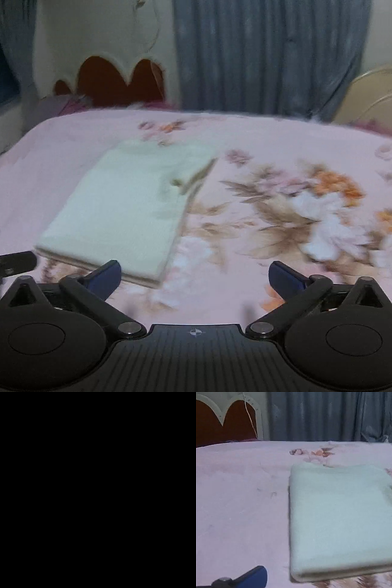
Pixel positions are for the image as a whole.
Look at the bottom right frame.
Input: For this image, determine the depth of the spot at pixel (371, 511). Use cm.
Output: 29.6 centimeters
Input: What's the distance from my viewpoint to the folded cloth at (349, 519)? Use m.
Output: 0.283 meters
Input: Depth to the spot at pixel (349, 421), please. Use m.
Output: 1.587 meters
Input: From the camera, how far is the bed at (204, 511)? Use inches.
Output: 13.6 inches
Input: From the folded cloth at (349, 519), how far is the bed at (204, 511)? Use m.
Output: 0.262 meters
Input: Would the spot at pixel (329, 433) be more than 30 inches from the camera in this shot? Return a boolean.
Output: true
